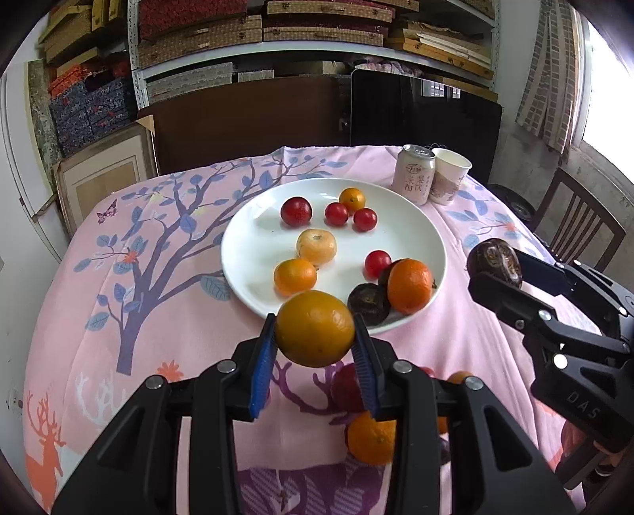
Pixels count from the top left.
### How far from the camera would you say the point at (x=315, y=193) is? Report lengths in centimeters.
35.2

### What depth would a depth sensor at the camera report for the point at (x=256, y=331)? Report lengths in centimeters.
21.9

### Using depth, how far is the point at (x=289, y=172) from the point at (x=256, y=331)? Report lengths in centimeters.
31.1

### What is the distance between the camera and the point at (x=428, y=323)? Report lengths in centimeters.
22.4

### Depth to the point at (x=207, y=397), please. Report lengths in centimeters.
6.1

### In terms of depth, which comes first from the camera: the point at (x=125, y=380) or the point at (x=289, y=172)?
point at (x=125, y=380)

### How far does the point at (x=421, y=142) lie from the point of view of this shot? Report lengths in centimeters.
100.4

